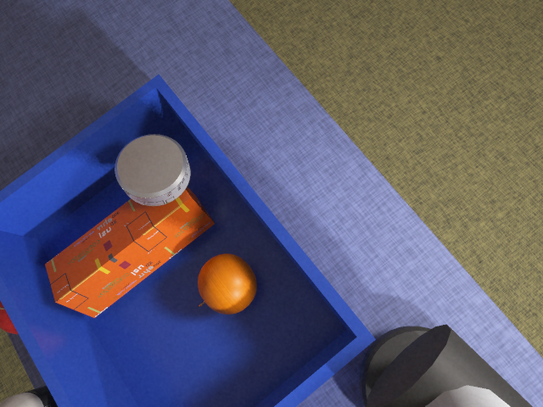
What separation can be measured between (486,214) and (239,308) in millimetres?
1047

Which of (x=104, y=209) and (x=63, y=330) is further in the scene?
(x=104, y=209)

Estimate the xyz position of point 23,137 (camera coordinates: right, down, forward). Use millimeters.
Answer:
(-398, -105, 632)

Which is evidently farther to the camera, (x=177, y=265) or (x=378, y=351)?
(x=177, y=265)

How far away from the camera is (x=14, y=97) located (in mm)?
652

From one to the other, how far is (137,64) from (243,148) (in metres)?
0.24

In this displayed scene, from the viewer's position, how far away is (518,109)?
4.297 feet

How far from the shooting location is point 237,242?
55.1 cm

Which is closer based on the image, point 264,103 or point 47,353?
point 47,353

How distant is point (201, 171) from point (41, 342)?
29.1 centimetres

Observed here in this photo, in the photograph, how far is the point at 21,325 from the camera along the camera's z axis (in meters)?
0.43

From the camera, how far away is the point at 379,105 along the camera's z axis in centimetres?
136.3

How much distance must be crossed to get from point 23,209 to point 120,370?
0.813 feet

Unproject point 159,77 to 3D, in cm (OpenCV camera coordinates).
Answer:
(-14.0, -15.8, 49.4)

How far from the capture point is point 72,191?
547 millimetres

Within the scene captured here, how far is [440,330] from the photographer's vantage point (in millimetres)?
370

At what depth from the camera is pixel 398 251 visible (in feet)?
1.74
